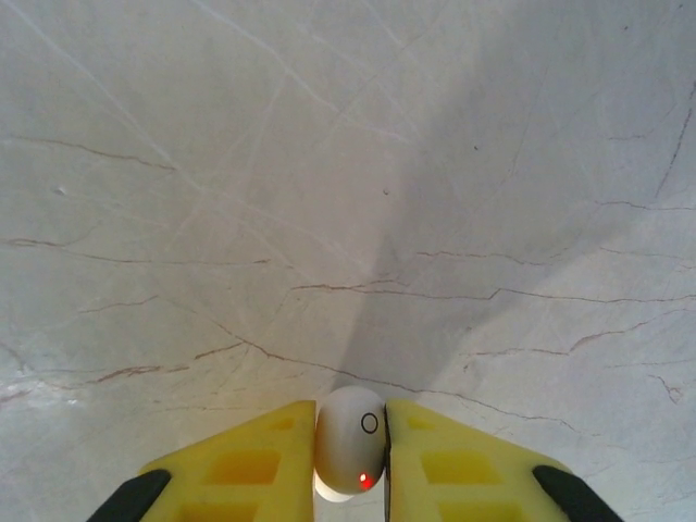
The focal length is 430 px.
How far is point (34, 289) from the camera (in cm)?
7.3
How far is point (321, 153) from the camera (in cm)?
8.2
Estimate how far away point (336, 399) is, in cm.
8.8
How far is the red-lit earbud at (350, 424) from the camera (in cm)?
8.1
